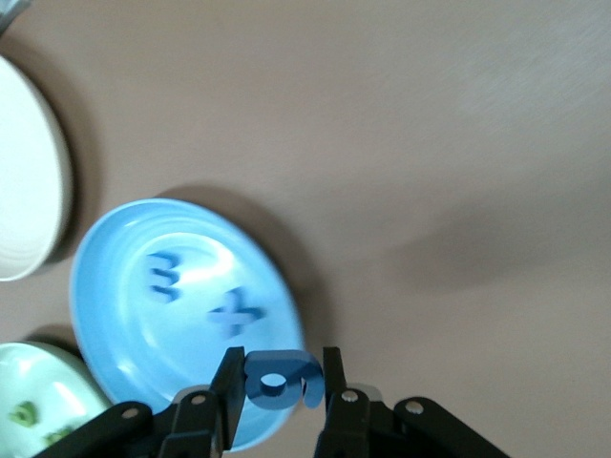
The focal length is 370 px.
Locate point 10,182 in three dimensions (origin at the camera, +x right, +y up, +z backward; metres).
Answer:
(-0.256, 0.041, -0.315)

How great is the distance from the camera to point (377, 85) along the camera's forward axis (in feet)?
0.683

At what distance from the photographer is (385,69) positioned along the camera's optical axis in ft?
0.674

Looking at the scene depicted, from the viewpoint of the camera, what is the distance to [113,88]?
0.870 feet

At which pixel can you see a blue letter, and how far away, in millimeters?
[279,377], 158 millimeters

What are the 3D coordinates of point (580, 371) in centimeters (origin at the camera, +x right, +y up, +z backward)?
(15.3, -7.9, -20.5)

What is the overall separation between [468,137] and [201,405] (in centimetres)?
18.0

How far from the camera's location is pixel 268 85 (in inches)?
8.99

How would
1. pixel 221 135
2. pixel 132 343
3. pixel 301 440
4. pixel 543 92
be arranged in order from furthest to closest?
pixel 132 343
pixel 301 440
pixel 221 135
pixel 543 92

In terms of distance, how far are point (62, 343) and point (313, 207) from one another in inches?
11.02

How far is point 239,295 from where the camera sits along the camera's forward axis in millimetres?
258

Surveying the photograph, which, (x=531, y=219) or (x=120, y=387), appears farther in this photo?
(x=120, y=387)

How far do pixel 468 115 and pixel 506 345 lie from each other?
0.439 feet

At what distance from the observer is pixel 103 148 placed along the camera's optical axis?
10.96 inches

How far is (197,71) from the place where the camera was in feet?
0.793

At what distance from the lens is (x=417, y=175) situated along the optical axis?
211 mm

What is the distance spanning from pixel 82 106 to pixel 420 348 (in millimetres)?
298

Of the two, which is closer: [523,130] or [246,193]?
[523,130]
